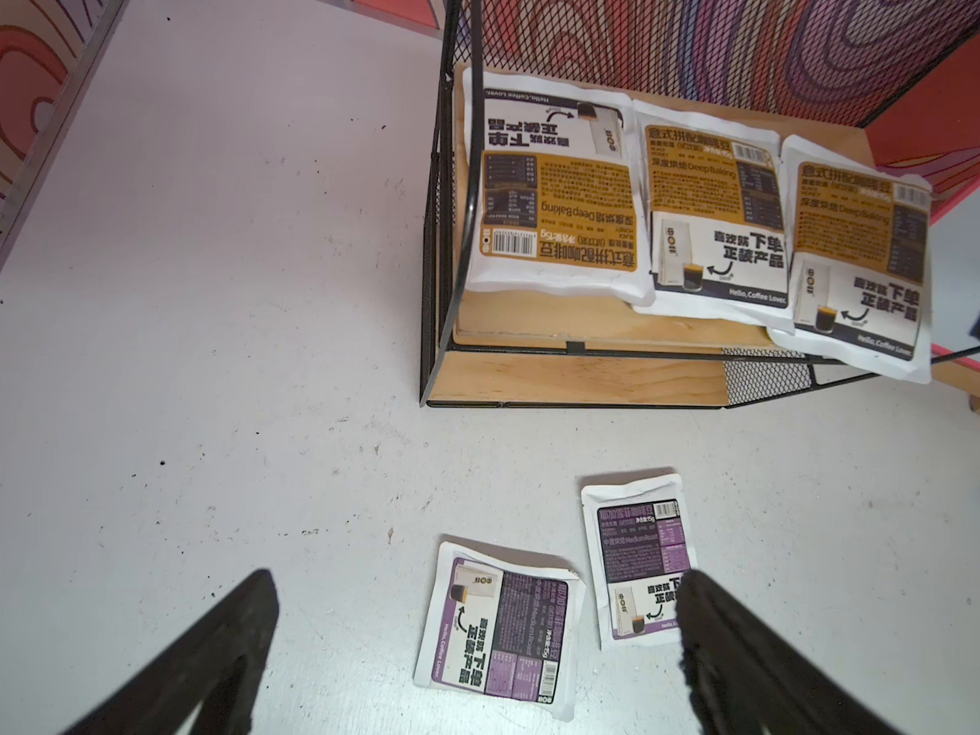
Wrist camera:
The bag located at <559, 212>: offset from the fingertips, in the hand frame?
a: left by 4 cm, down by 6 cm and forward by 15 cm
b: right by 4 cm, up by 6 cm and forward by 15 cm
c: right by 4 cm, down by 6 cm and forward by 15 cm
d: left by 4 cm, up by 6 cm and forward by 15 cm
b
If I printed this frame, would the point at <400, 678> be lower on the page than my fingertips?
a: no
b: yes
b
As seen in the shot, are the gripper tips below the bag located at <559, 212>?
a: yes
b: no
a
